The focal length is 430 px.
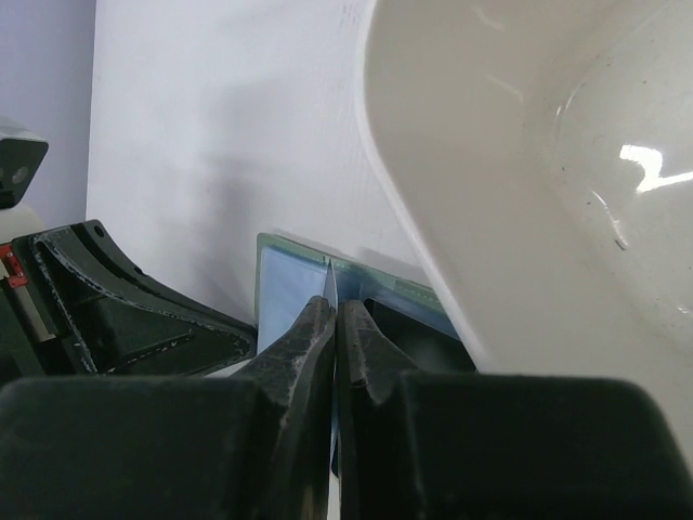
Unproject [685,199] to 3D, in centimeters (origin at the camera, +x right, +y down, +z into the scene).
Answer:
(8.8, -1.5, 10.8)

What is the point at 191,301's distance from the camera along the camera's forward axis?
0.247 metres

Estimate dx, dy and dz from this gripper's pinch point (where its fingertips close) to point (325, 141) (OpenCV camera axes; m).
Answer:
(-0.007, -0.076, 0.061)

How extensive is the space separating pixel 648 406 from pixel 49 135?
0.728 metres

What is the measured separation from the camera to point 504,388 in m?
0.033

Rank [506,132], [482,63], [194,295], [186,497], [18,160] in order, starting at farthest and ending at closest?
[194,295]
[18,160]
[506,132]
[482,63]
[186,497]

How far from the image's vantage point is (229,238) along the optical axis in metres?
0.280

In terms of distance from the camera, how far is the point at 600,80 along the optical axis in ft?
0.396

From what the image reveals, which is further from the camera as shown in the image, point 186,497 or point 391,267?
point 391,267

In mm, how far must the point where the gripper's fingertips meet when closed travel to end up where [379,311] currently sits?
36

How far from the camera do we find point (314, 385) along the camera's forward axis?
2.92 inches

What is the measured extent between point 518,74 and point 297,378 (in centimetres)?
10.5

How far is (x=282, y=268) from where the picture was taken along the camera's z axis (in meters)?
0.230

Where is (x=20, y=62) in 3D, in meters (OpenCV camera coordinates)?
(-0.421, -0.253, 0.547)

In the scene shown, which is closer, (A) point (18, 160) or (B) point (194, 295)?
(A) point (18, 160)

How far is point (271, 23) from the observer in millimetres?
244

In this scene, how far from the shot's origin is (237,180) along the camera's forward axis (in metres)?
0.272

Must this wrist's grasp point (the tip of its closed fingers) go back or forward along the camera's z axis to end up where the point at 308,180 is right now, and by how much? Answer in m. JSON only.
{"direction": "forward", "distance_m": 0.071}

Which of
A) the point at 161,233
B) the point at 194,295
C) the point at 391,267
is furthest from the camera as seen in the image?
the point at 161,233

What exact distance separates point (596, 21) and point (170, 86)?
0.327 m

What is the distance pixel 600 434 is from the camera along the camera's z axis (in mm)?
31

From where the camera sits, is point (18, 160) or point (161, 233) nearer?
point (18, 160)

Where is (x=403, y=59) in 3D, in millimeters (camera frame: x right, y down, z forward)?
(12, -41, 88)

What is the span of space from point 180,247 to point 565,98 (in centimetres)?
29.2

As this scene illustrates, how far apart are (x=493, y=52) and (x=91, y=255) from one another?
212mm

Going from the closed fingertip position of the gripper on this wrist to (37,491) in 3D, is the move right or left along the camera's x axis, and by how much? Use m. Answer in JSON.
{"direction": "left", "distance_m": 0.018}
